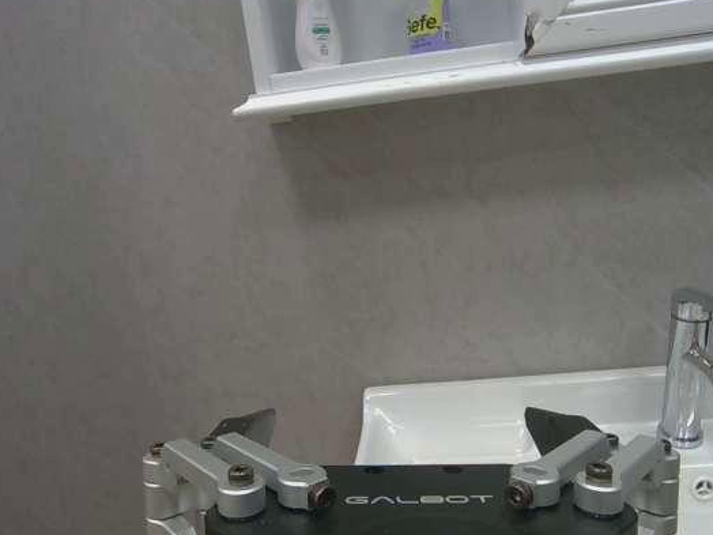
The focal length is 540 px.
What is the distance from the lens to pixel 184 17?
664 millimetres

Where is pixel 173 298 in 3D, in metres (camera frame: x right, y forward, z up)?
(-0.255, 0.751, -0.044)

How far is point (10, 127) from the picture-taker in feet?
2.378

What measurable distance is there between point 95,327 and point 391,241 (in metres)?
0.447

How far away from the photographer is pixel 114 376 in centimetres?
79.1

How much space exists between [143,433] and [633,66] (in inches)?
31.11

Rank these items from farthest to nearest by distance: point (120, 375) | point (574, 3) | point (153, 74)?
point (120, 375), point (153, 74), point (574, 3)

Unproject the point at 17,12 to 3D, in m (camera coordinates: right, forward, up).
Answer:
(-0.422, 0.690, 0.316)

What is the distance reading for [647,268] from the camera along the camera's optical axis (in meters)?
0.657

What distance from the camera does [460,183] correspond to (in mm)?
662

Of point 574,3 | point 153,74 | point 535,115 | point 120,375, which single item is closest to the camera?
point 574,3

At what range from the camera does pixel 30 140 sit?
2.381ft

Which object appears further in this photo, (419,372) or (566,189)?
(419,372)

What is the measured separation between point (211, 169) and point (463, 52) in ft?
1.139

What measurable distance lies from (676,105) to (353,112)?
375 millimetres

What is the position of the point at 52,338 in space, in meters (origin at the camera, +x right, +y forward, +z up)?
(-0.447, 0.790, -0.104)

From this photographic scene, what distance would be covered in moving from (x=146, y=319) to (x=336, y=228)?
30.8 cm

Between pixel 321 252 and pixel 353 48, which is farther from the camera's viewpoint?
pixel 321 252

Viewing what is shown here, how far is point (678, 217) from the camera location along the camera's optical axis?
0.638 metres

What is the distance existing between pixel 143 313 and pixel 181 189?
189 mm

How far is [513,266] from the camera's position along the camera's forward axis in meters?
0.677

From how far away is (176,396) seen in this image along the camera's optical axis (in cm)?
78.7

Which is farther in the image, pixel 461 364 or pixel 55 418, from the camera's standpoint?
pixel 55 418
